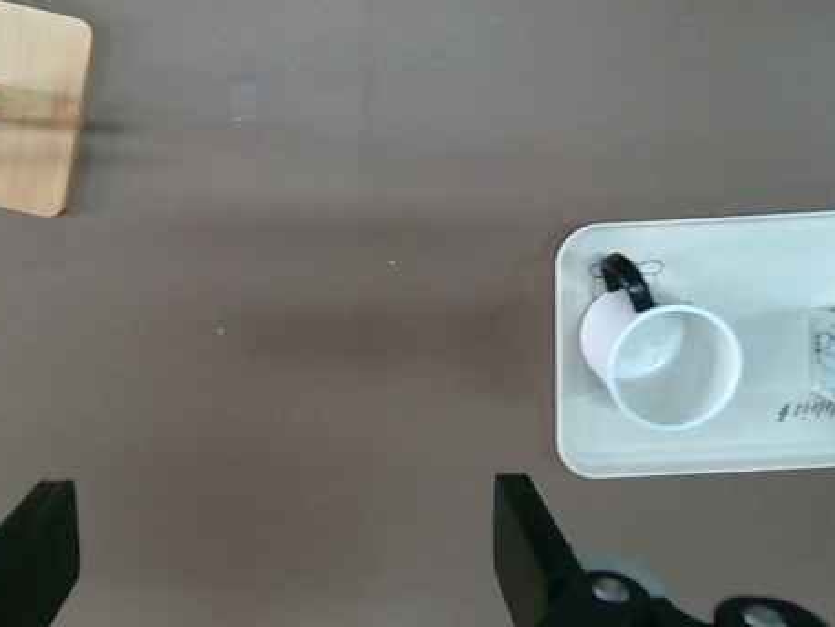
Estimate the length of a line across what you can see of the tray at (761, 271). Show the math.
Physical span ≈ 22.1 cm
Edges: (730, 218), (741, 470)
Span in the image = √((741 − 730)² + (470 − 218)²) = 252 px
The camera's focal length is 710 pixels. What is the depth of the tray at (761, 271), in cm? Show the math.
Depth = focal length × physical span ÷ span in the image = 710 × 22.1 ÷ 252 = 62.3 cm
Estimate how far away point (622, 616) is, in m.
0.098
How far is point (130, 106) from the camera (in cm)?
56.8
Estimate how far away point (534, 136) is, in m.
0.563
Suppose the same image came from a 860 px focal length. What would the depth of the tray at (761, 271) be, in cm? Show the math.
Depth = focal length × physical span ÷ span in the image = 860 × 22.1 ÷ 252 = 75.4 cm
